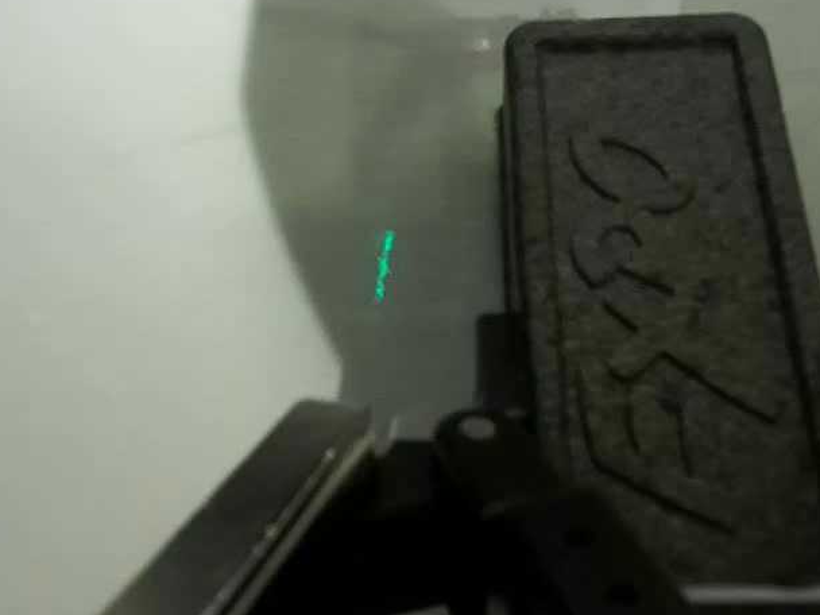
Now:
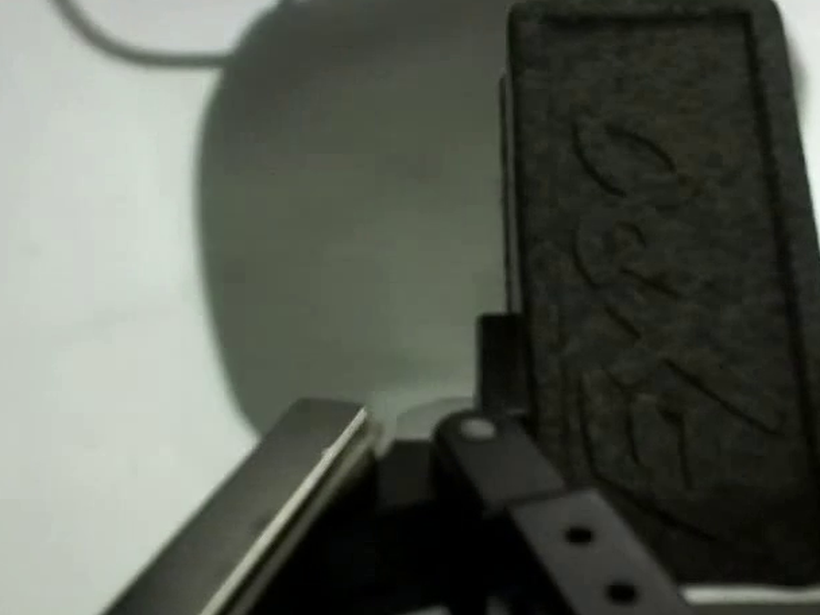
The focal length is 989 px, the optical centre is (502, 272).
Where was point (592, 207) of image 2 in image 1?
moved
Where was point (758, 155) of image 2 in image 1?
moved
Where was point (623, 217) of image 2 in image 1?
moved
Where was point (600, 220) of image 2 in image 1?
moved
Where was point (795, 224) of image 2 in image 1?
moved
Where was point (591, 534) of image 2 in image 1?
on the gripper
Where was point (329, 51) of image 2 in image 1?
out of view
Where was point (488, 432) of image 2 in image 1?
on the gripper
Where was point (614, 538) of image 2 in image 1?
on the gripper
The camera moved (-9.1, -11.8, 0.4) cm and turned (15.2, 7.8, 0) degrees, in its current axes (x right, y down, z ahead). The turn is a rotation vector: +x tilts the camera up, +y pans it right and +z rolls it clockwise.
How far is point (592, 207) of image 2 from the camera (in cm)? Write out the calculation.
Same point in image 1: it moved, so can't triangulate
Depth ≈ 16.1 cm
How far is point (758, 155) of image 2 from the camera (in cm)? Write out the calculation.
Same point in image 1: it moved, so can't triangulate
Depth ≈ 16.6 cm
